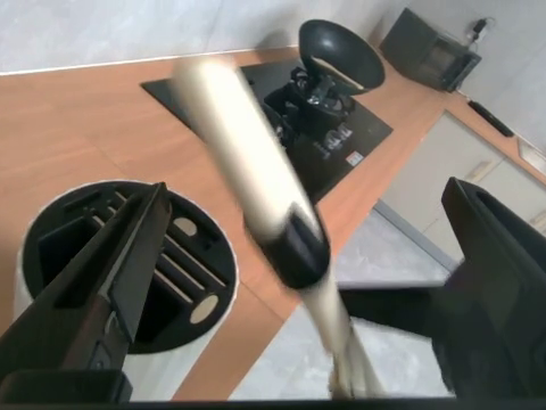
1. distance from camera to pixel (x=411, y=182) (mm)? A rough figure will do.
1950 mm
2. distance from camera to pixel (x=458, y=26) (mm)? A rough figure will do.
1805 mm
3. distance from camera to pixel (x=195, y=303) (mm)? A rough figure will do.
250 mm
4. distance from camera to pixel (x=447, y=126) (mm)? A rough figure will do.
1718 mm
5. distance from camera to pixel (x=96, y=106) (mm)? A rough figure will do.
670 mm
